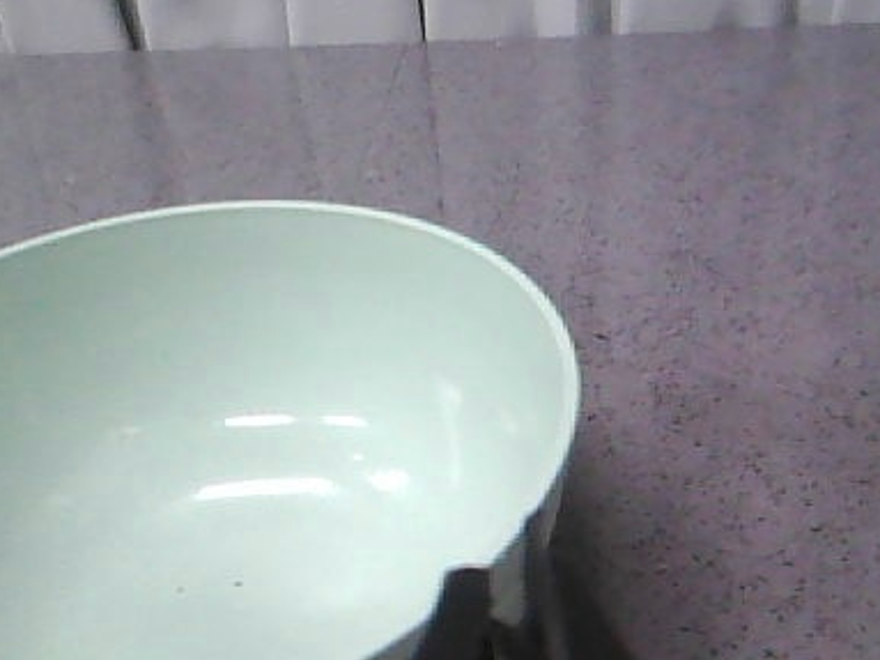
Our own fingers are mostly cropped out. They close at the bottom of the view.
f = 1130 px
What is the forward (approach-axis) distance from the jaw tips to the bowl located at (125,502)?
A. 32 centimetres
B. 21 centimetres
B
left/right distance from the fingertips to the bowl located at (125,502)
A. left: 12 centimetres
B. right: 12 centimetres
A
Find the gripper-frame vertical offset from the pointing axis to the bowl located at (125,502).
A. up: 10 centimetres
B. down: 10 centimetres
B
